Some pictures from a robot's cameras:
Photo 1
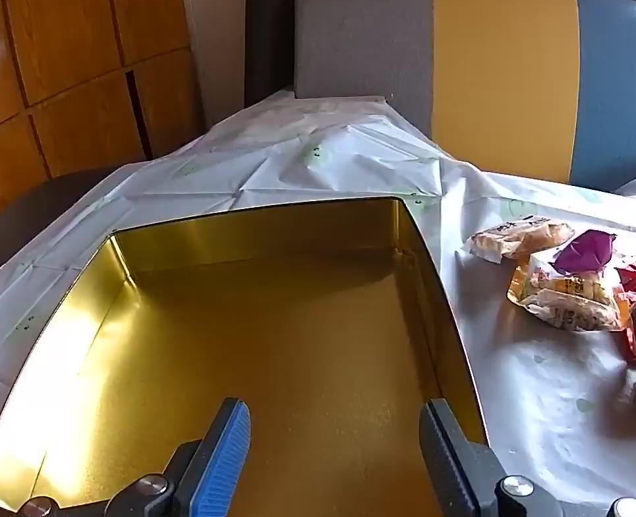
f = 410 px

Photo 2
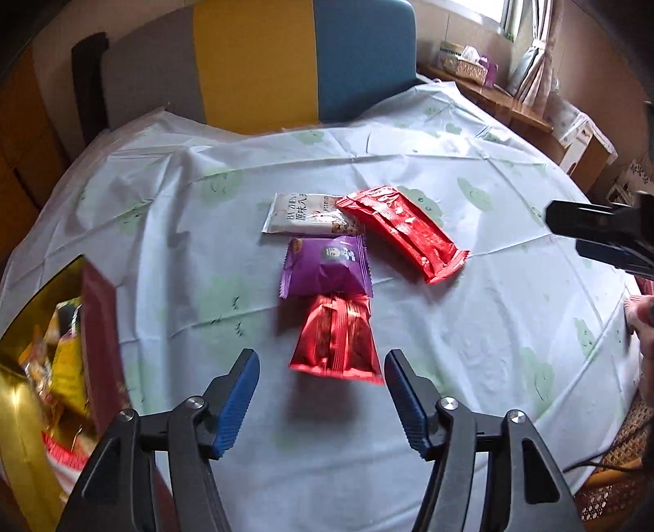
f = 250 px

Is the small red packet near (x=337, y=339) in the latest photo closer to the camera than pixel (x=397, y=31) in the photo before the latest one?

Yes.

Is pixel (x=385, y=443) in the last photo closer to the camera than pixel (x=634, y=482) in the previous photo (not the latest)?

Yes.

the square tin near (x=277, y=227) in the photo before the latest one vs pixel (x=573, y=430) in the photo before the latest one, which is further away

The square tin near (x=277, y=227) in the photo before the latest one.

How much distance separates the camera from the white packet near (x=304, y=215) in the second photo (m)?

0.209 m.

